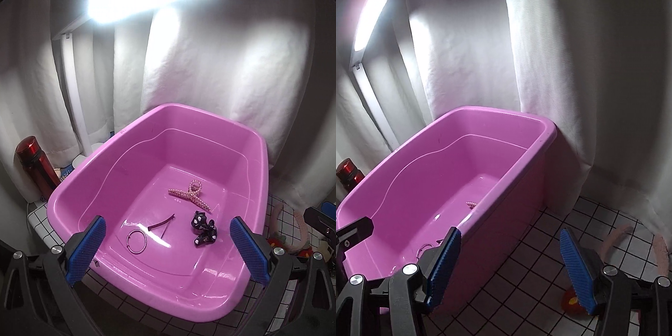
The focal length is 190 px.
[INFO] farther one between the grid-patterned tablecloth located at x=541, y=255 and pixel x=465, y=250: the grid-patterned tablecloth located at x=541, y=255
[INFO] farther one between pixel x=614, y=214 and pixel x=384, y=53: pixel x=384, y=53
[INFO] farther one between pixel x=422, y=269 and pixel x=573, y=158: pixel x=573, y=158
